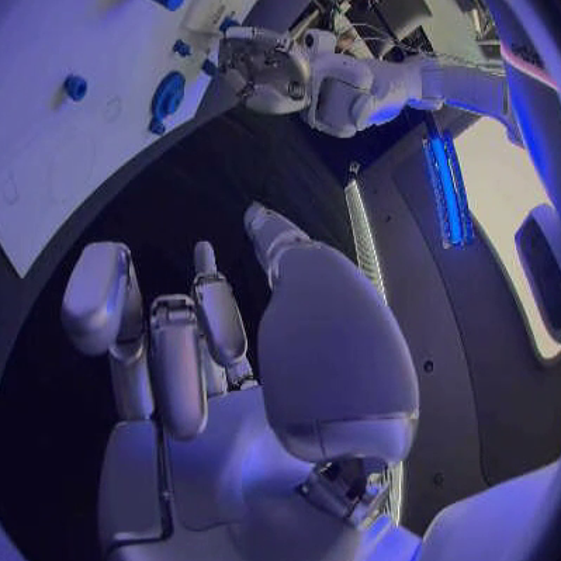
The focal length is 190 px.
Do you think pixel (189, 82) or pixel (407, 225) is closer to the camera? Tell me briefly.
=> Pixel (189, 82) is nearer the lens.
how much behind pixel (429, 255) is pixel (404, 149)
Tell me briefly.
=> The gap is 2.3 feet.
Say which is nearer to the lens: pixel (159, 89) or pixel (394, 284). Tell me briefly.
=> It looks like pixel (159, 89) is nearer.
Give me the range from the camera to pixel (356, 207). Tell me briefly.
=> Depth: 8.2 feet.
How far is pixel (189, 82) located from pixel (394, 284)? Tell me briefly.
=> I'd say 6.1 feet.
